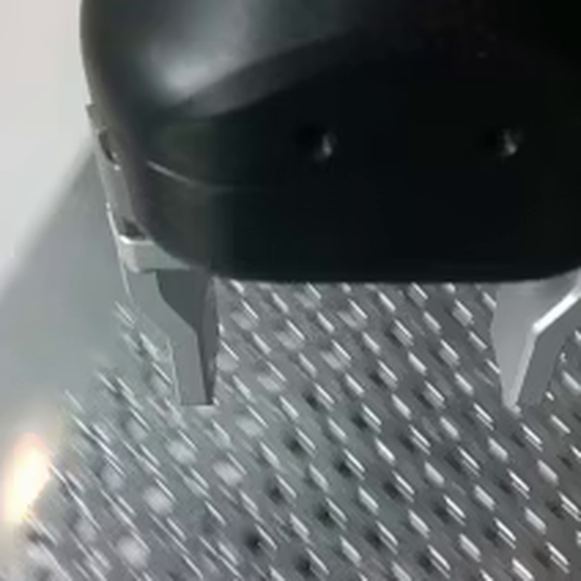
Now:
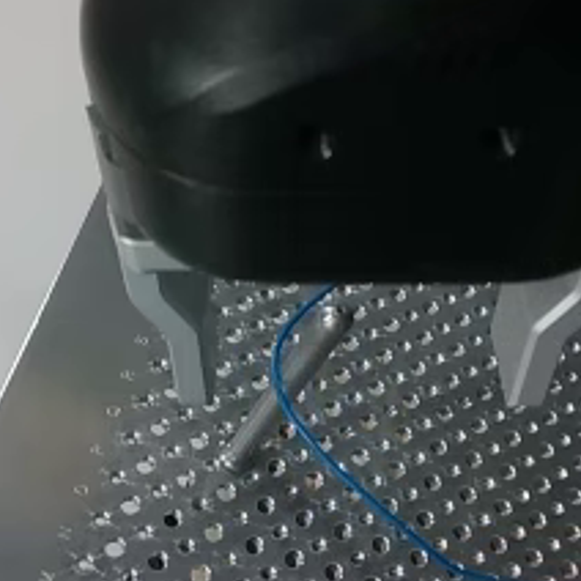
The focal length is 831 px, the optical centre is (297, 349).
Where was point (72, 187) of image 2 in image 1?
out of view
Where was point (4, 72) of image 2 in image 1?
out of view
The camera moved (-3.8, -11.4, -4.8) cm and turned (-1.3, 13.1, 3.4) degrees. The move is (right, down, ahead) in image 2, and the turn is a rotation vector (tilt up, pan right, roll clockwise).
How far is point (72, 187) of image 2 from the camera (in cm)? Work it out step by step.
Match in image 1: out of view, so can't triangulate
Depth ≈ 44.1 cm
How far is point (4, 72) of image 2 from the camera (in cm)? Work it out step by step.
Match in image 1: out of view, so can't triangulate
Depth ≈ 45.9 cm
